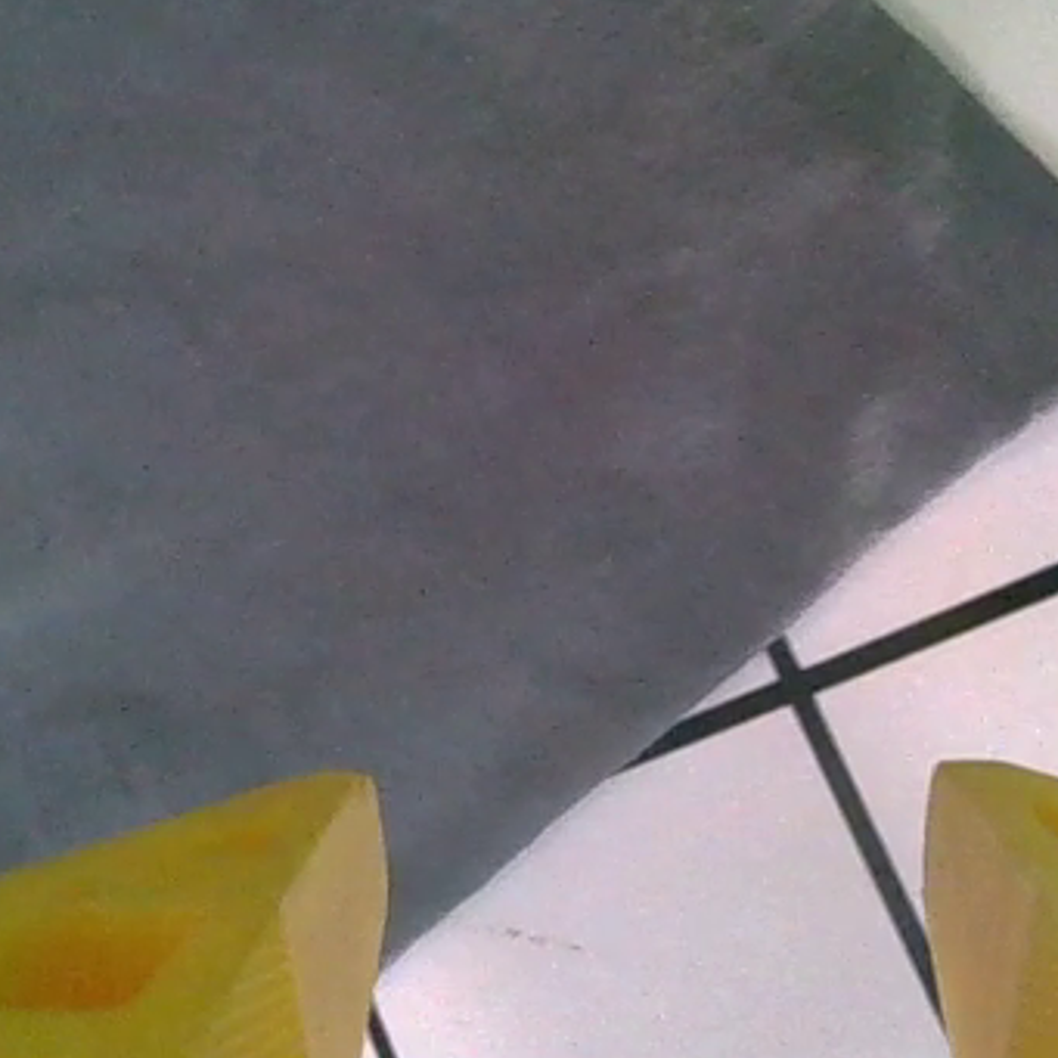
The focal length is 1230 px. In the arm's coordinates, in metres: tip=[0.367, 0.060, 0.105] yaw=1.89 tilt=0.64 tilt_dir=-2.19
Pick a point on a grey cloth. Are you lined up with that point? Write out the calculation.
Grey cloth: pixel (311, 265)
Going straight down, the gripper lands at: (909, 634)
Offset right in the image ≈ -0.103 m
Offset up in the image ≈ 0.060 m
Image right, in the arm's axes = (cos(yaw), sin(yaw)) = (cos(1.89), sin(1.89)) = (-0.314, 0.949)
Image up, in the arm's axes = (-sin(yaw), cos(yaw)) = (-0.949, -0.314)
Move = offset right × image right + offset up × image up = -0.103 × (-0.314, 0.949) + 0.060 × (-0.949, -0.314) = (-0.025, -0.117) m
New position = tip + move = (0.367, 0.060) + (-0.025, -0.117) = (0.342, -0.057) m
Length of the move = √((-0.025)² + (-0.117)²) = 0.120 m
Lined up (within 0.02 m)? 0.120 ≥ 0.02, so no
